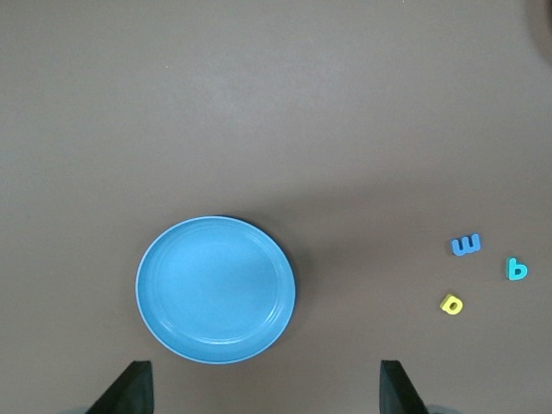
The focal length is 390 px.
Does the blue plate at (216, 281) measure wider than 10 cm across? Format: JSON
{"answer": true}

Could you estimate how far the blue plate at (216, 281) is from the camera? (Unit: centimetres) Format: JSON
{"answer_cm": 49.8}

